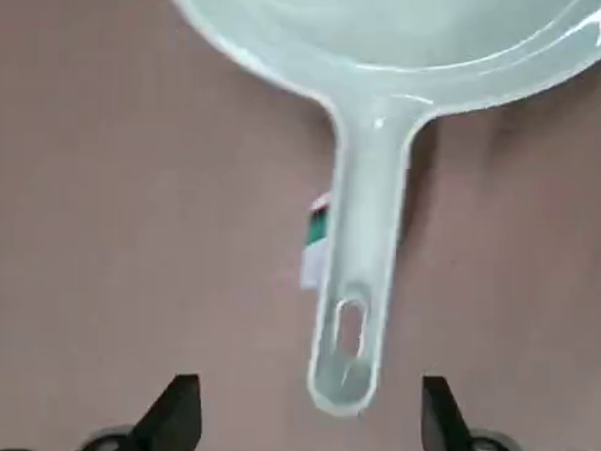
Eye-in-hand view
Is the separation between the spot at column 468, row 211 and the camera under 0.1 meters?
no
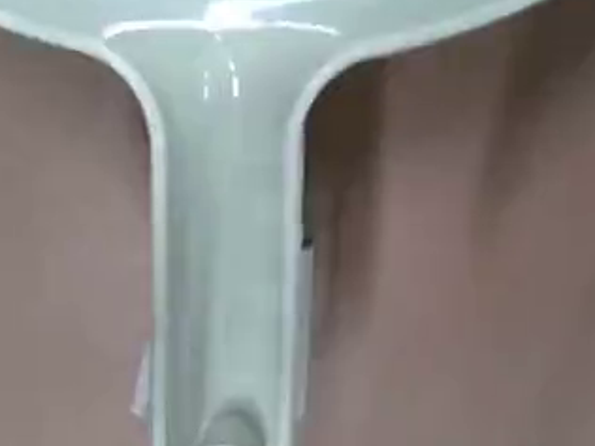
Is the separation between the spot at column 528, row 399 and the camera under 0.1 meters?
no
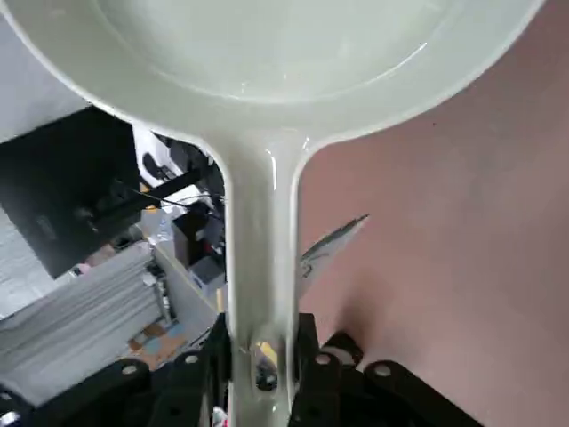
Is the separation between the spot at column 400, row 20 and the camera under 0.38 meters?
yes
